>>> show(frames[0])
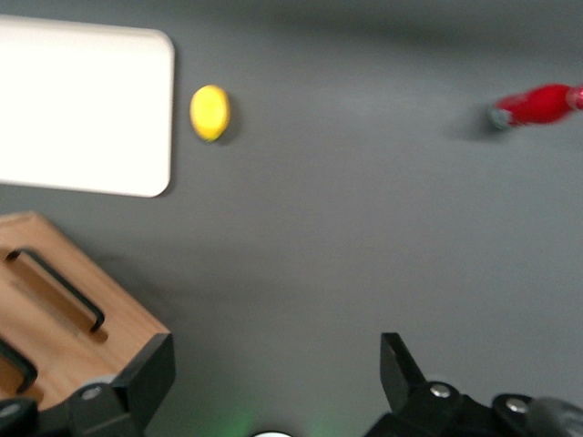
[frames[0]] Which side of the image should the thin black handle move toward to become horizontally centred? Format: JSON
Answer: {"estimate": "right"}
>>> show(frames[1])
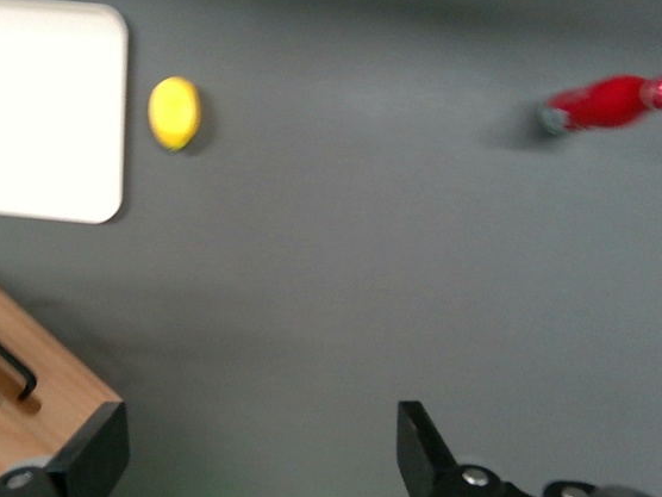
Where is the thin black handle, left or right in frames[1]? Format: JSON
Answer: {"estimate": "left"}
